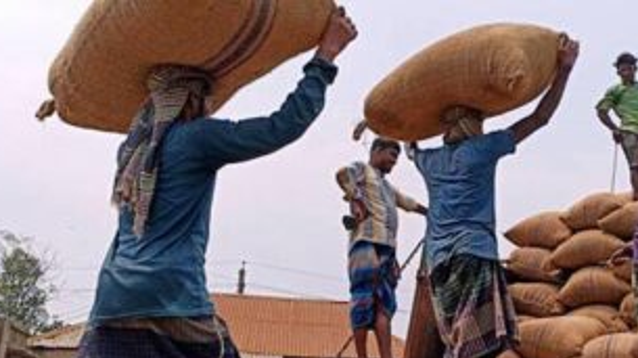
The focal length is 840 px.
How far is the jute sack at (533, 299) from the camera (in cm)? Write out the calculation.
Opposite edges: (513, 305), (563, 305)
Real span ≈ 30.7 cm
Span in the image = 563 − 513 = 50 px
Depth = focal length × real span / span in the image = 840 × 30.7 / 50 = 515.8 cm
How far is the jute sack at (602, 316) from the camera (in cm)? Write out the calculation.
Opposite edges: (578, 307), (629, 330)
Real span ≈ 31.9 cm
Span in the image = √((629 − 578)² + (330 − 307)²) = 56 px
Depth = focal length × real span / span in the image = 840 × 31.9 / 56 = 478.5 cm
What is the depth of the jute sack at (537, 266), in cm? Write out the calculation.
Opposite edges: (505, 267), (561, 270)
Real span ≈ 36.4 cm
Span in the image = √((561 − 505)² + (270 − 267)²) = 56 px
Depth = focal length × real span / span in the image = 840 × 36.4 / 56 = 546.0 cm
